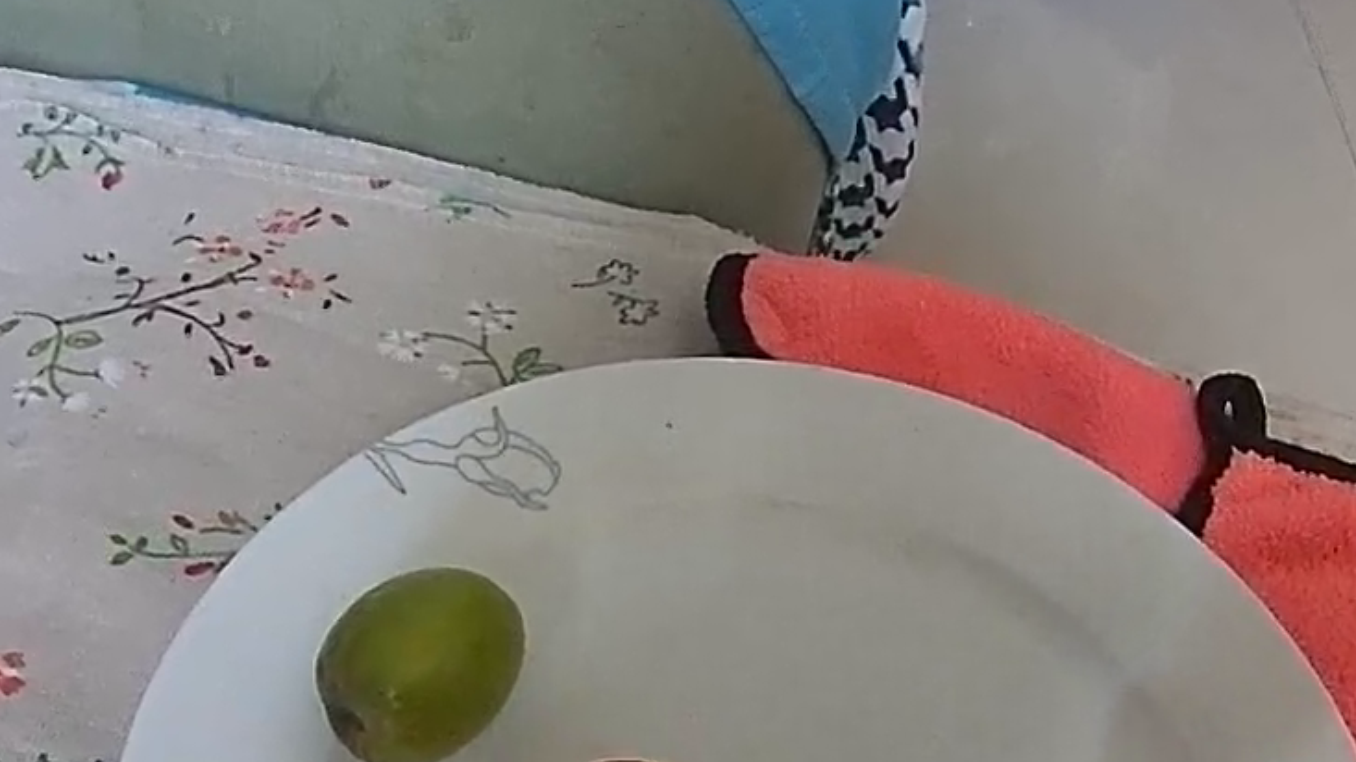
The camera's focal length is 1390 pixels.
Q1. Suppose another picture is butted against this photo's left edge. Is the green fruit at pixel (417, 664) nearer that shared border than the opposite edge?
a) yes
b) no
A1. a) yes

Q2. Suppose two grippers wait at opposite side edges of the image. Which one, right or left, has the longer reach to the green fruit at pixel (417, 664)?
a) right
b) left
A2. a) right

